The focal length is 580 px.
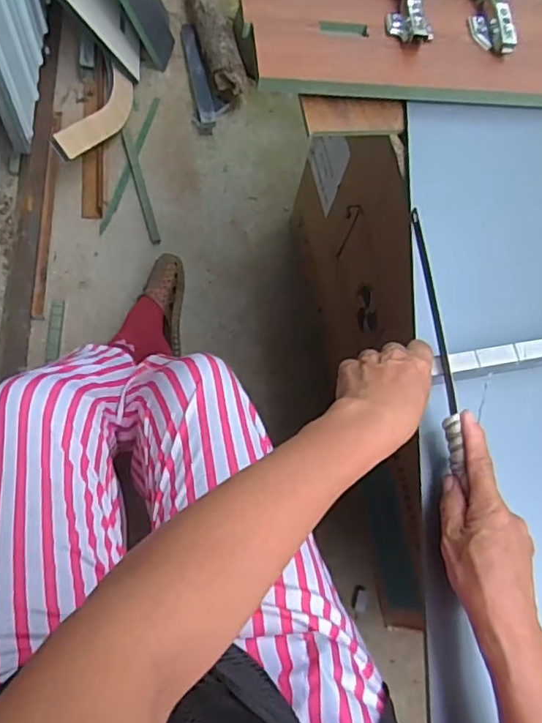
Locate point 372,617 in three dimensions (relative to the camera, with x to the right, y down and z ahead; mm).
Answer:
(169, 426, 955)

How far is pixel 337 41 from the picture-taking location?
60.4 centimetres

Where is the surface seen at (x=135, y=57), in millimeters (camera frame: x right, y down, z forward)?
(-316, -709, 1346)

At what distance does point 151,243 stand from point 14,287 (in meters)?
0.277

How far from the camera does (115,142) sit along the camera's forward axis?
127.1 centimetres

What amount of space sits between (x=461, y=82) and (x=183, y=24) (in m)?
1.082

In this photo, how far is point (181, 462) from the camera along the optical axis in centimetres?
54.1

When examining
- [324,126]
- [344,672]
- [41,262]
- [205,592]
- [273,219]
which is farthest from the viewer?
[273,219]

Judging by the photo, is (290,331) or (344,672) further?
(290,331)

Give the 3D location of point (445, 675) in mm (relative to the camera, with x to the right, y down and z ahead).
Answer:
(135, 242, 443)

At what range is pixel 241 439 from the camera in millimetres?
551

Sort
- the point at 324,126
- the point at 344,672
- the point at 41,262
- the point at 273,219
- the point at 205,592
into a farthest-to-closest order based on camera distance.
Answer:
the point at 273,219 > the point at 41,262 > the point at 324,126 > the point at 344,672 > the point at 205,592

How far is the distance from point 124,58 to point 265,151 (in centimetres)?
37.8

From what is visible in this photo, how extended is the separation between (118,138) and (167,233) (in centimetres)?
26.4

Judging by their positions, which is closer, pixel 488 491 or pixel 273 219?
pixel 488 491

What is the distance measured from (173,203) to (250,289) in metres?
0.266

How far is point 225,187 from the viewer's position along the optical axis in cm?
128.0

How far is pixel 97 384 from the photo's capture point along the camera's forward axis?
2.201ft

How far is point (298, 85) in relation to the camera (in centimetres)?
58.3

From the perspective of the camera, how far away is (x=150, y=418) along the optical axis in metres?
0.593

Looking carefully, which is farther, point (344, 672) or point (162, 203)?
point (162, 203)

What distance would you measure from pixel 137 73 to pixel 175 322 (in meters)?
0.701

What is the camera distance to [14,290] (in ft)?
3.614
